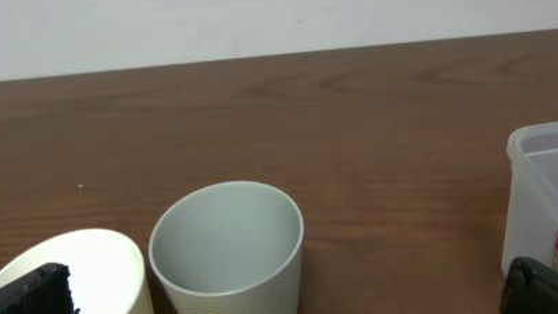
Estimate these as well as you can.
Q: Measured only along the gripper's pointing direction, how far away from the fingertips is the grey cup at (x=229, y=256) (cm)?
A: 13.8 centimeters
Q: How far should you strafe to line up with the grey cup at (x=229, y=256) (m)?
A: left: 0.029 meters
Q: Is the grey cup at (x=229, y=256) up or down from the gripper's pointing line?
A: down
